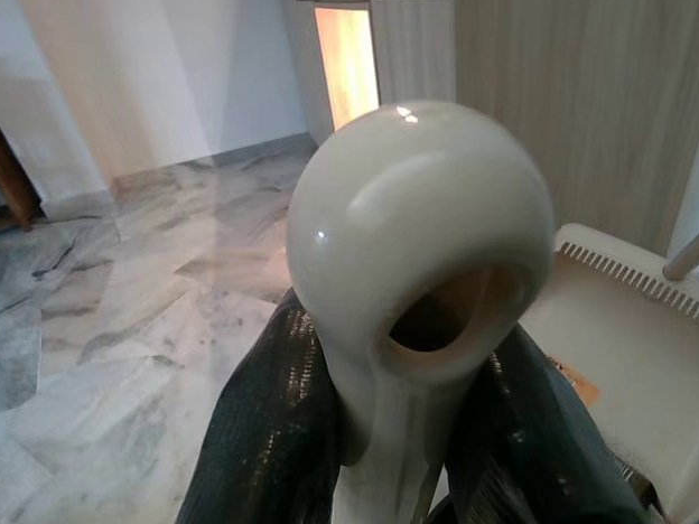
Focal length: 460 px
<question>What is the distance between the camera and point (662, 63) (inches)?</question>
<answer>28.8</answer>
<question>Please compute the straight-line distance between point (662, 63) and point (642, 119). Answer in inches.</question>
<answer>3.4</answer>
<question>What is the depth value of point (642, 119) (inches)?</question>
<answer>30.2</answer>
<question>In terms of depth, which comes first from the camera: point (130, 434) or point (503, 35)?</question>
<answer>point (503, 35)</answer>
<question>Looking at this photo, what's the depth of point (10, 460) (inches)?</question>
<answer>41.9</answer>
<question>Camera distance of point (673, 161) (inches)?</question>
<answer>32.1</answer>
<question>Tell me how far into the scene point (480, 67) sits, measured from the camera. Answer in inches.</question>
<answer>25.5</answer>
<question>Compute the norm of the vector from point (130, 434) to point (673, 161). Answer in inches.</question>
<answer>50.1</answer>
